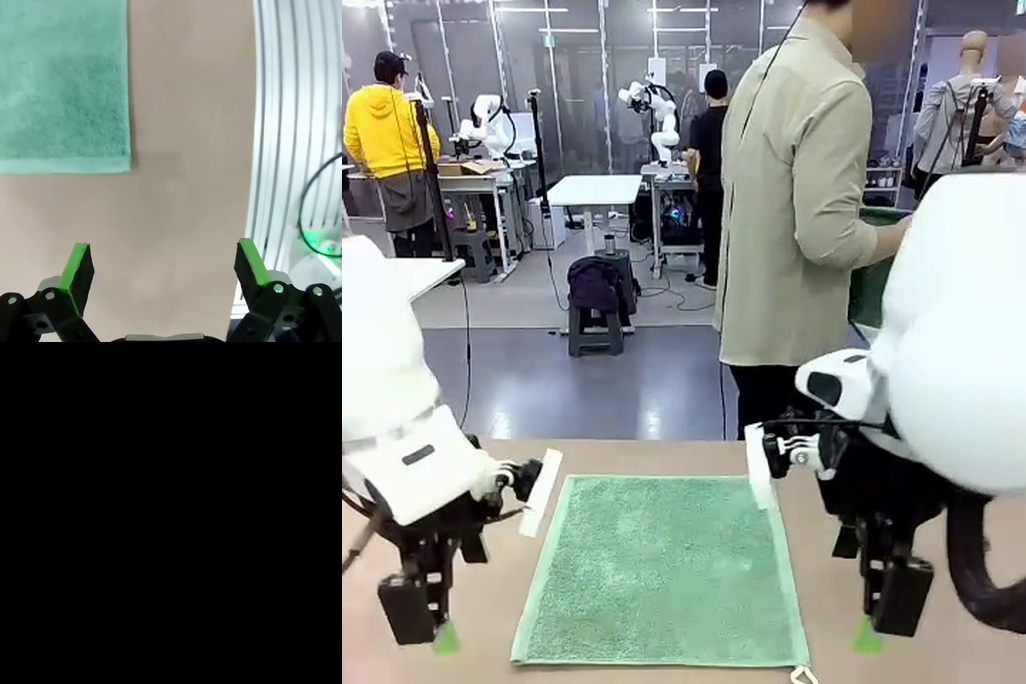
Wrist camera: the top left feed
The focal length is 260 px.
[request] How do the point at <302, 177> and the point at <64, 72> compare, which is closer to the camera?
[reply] The point at <64, 72>.
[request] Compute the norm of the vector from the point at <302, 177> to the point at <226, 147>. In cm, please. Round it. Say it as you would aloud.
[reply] Twenty-three centimetres.
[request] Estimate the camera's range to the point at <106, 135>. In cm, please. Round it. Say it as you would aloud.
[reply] Twenty-eight centimetres.
